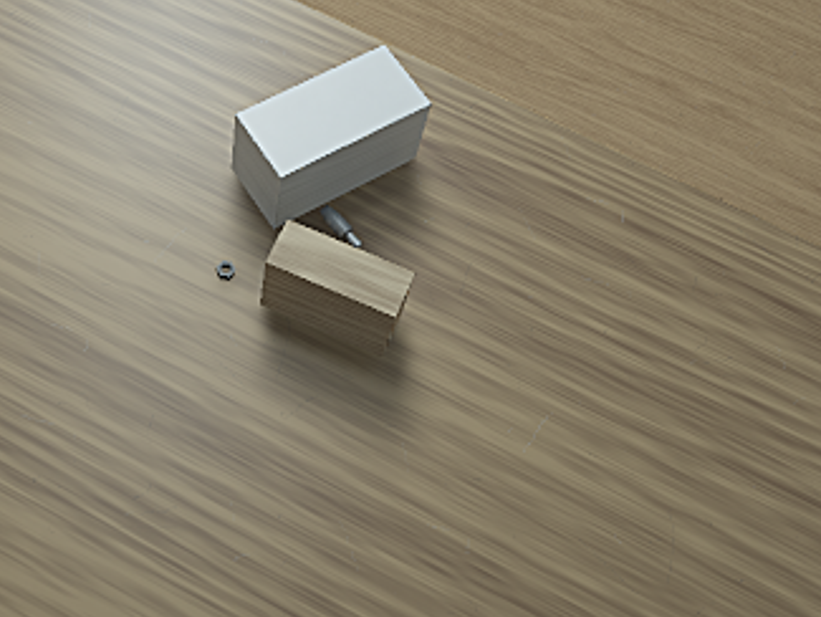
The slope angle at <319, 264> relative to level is 0 degrees.
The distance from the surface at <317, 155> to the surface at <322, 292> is 79 mm.
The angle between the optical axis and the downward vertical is 28 degrees.
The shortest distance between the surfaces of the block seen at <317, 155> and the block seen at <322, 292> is 23 mm.
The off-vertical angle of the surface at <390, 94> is 90 degrees.
